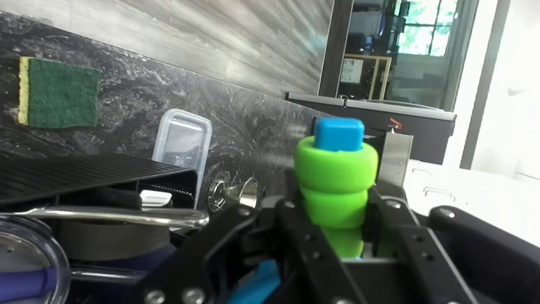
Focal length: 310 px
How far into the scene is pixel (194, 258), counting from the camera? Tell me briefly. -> It's 9.3 centimeters away.
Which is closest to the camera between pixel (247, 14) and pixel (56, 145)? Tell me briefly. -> It looks like pixel (56, 145) is nearer.
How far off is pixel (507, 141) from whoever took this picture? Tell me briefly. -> Roughly 388.3 centimeters from the viewpoint.
